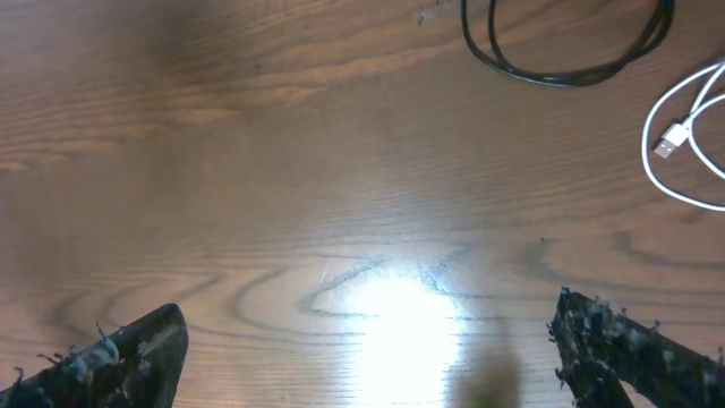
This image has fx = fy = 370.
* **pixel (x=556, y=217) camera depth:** 33.0 centimetres
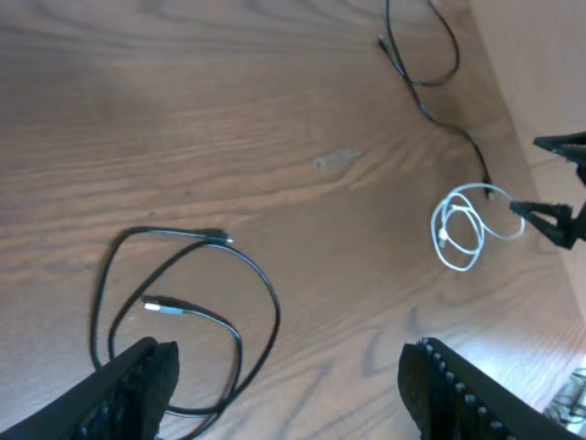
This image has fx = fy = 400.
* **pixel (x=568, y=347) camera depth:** 74.5 centimetres
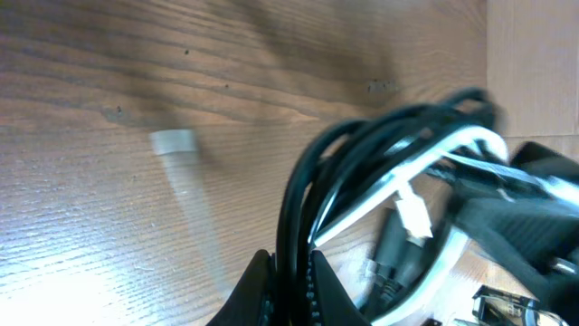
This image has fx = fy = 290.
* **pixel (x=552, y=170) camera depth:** 14.7 centimetres
